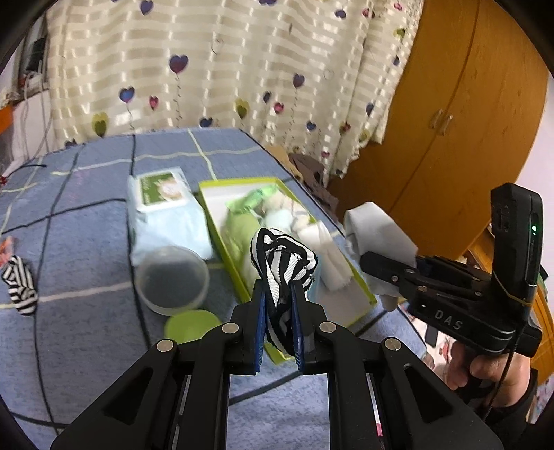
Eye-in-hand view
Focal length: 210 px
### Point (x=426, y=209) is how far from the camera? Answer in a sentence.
It's roughly 76.8 cm from the lens.

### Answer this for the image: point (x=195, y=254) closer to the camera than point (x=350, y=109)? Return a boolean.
true

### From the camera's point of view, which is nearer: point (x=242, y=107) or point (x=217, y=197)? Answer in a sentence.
It looks like point (x=217, y=197) is nearer.

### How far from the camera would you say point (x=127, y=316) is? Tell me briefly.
17.8 cm, roughly.

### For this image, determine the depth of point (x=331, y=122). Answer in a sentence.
It's about 83.5 cm away.

